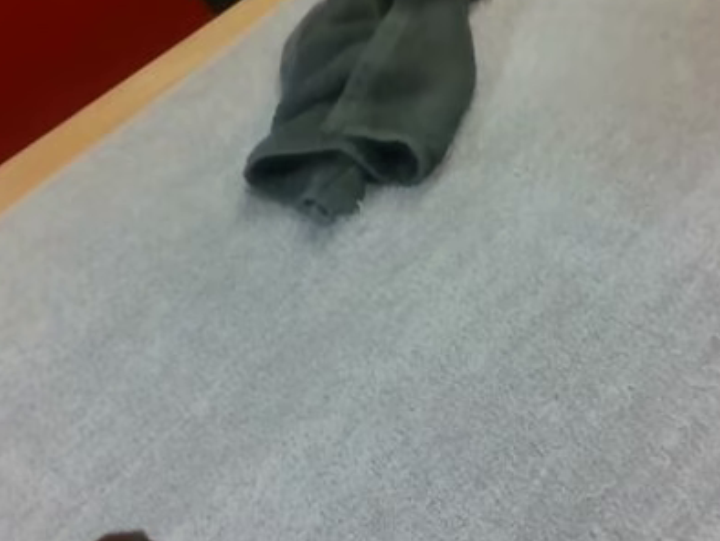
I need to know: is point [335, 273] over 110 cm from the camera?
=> No
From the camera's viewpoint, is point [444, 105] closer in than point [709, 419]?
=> No
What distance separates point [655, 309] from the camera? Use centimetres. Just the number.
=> 52.5
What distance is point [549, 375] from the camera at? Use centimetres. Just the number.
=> 50.7
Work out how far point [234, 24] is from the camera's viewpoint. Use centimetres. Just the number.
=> 75.9
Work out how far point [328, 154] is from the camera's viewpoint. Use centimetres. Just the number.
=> 61.8
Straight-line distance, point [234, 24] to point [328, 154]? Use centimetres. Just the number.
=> 18.4
